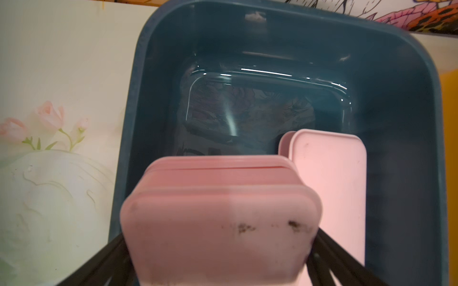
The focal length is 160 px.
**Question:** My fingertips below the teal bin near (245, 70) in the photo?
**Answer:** Yes.

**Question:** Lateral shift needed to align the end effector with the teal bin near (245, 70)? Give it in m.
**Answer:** 0.026m to the right.

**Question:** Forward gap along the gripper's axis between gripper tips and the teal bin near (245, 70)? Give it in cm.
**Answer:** 14.0cm.

